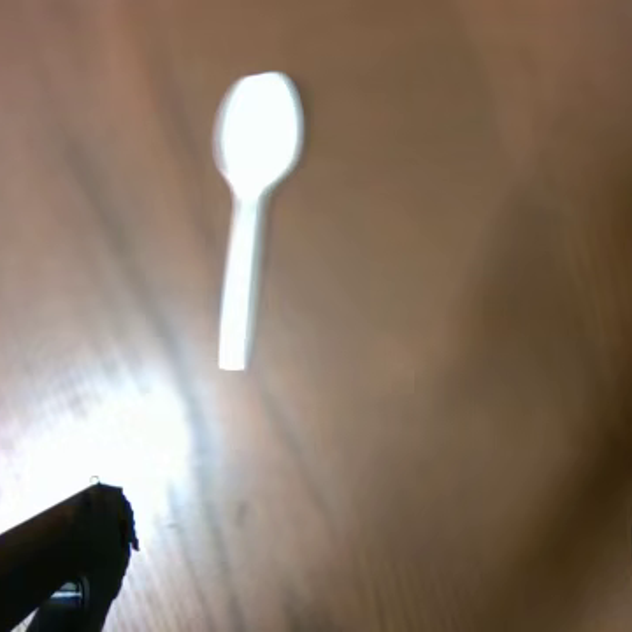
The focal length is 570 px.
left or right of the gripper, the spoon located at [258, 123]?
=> Left.
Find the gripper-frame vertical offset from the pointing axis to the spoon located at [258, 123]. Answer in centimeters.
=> Up 2.6 cm.
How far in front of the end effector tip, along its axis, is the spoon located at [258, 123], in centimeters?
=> About 28.4 cm.
